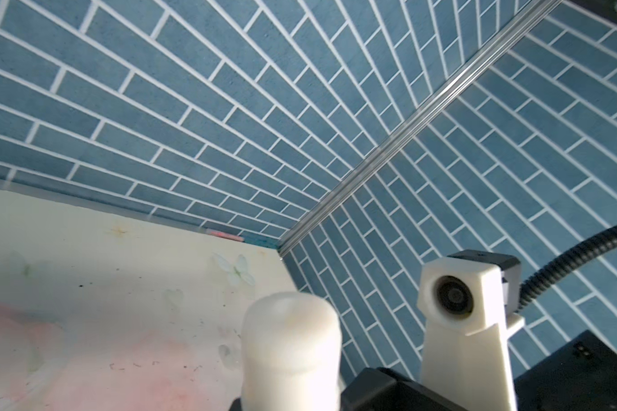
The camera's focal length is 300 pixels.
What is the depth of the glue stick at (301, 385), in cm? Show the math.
Physical size ≈ 2.2 cm
Opposite edges: (242, 385), (339, 386)
Size in pixels = √((339 − 242)² + (386 − 385)²) = 97 px
Distance = focal length × physical size ÷ size in pixels = 300 × 2.2 ÷ 97 = 6.8 cm
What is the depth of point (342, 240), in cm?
83.7
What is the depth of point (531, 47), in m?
0.65
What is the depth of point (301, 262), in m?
0.90
